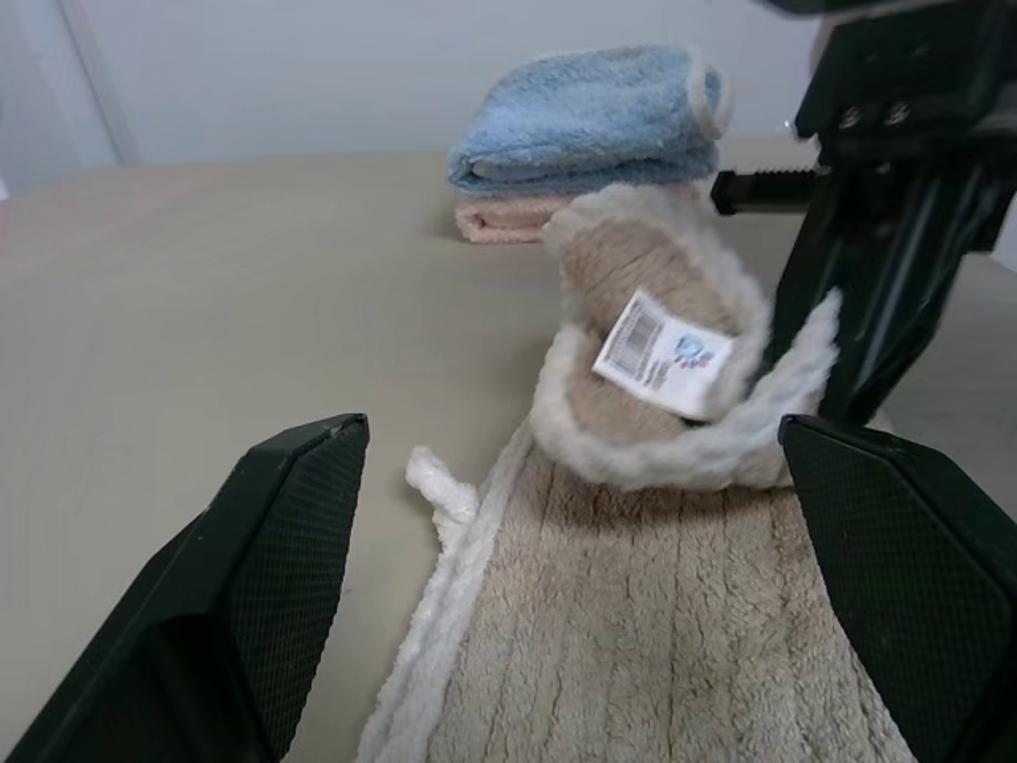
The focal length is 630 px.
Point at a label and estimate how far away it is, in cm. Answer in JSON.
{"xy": [663, 355], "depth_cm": 17.1}
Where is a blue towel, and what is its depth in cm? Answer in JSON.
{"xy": [588, 116], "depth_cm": 34.8}
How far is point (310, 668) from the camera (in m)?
0.07
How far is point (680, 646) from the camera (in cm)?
14.3
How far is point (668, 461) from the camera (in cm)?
14.7
